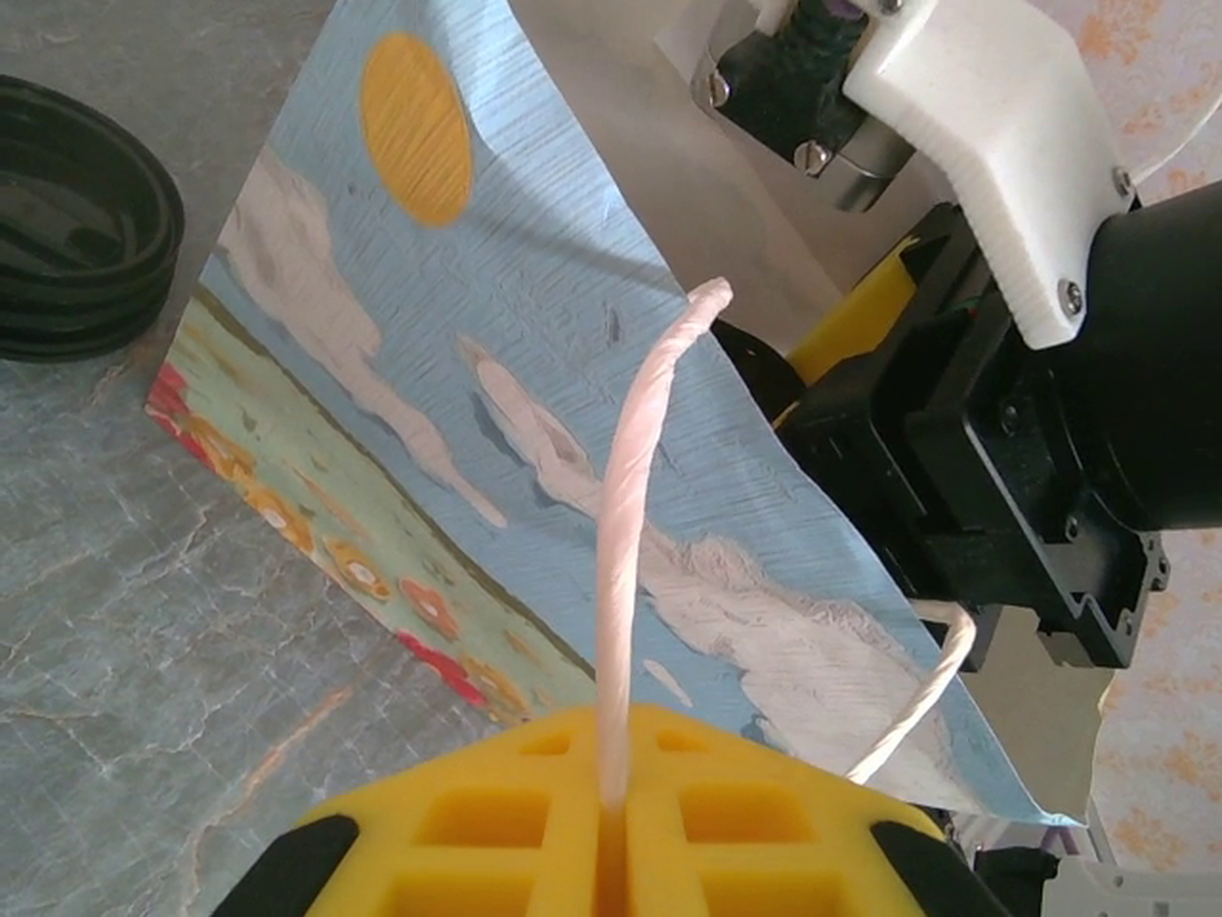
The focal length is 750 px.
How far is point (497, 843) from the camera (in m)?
0.07
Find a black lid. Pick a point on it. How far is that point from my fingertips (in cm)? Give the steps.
Where the fingertips would meet: pixel (611, 738), depth ≈ 9.4 cm
Black lid: pixel (90, 205), depth ≈ 27.8 cm
Forward = object depth − fingertip depth = 27.8 − 9.4 = 18.4 cm
Right of the fingertips ≈ -19.2 cm
Down from the fingertips ≈ -13.0 cm
Straight-line distance = √(forward² + right² + down²) = √(18.4² + (-19.2)² + (-13.0)²) = 29.6 cm
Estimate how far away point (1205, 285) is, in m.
0.11
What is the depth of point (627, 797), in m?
0.07
